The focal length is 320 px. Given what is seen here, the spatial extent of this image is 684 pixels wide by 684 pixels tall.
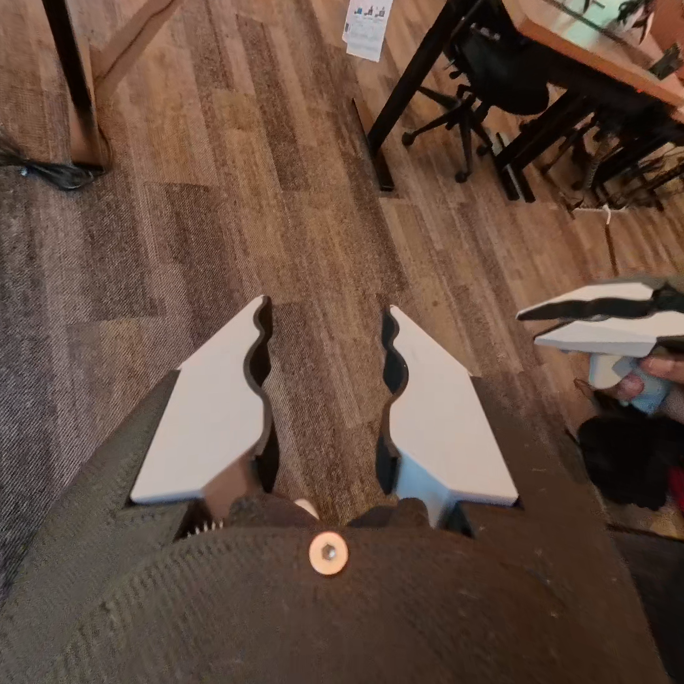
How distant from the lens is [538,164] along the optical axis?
7.927 ft

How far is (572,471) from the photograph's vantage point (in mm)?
1598

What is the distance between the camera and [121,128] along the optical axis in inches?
42.91

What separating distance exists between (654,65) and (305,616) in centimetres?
215.7

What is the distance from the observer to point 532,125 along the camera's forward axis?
1916mm

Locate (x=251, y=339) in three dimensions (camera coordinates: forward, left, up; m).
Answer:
(0.106, 0.031, 0.001)

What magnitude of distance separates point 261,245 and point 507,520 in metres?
1.266

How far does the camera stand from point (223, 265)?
1.117 meters

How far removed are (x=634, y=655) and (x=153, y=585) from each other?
0.068 m

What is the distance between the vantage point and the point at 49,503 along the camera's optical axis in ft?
2.465

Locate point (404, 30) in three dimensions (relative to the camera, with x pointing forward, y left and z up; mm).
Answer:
(2163, -426, 2155)

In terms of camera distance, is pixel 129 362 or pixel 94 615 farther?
pixel 129 362

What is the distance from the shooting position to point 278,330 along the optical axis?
1141 mm

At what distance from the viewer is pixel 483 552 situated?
2.04 inches

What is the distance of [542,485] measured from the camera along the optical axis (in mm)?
66

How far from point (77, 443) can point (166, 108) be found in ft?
4.026

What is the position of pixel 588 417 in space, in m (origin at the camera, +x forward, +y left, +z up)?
(1.766, -1.323, -0.399)

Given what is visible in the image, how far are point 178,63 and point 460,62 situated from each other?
1.305m

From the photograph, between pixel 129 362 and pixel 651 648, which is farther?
pixel 129 362

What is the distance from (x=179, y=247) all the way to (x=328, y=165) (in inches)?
32.41
